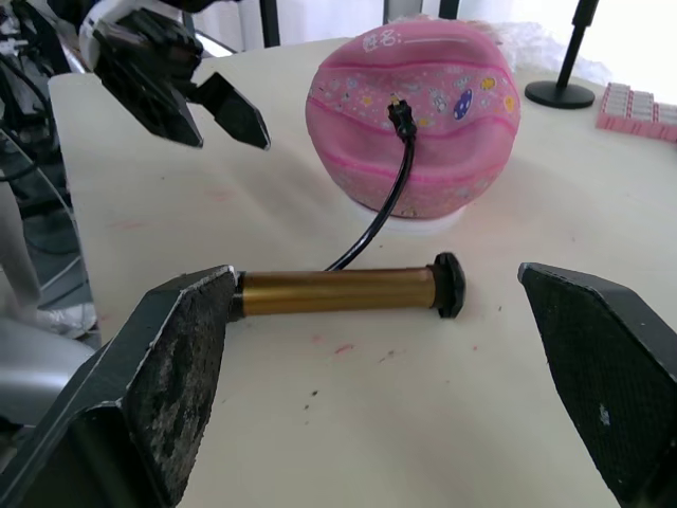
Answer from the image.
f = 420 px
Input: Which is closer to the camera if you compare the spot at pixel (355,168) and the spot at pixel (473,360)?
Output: The spot at pixel (473,360)
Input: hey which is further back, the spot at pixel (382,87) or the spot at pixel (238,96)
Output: The spot at pixel (382,87)
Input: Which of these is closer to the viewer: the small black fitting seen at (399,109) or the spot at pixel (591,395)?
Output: The spot at pixel (591,395)
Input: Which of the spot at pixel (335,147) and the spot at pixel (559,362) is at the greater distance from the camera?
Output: The spot at pixel (335,147)
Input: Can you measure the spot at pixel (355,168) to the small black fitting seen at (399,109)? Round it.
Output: Roughly 6 cm
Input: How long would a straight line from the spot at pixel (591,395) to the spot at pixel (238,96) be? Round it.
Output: Roughly 29 cm
